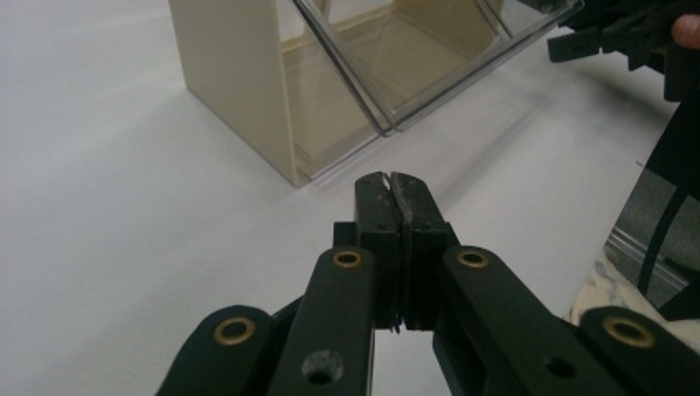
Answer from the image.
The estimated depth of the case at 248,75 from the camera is 202 millimeters.
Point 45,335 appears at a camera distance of 158 millimeters.
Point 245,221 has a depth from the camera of 211 millimeters.
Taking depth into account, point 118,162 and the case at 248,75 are 101 millimeters apart.
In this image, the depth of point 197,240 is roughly 199 millimeters.
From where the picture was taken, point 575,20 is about 379 millimeters away.
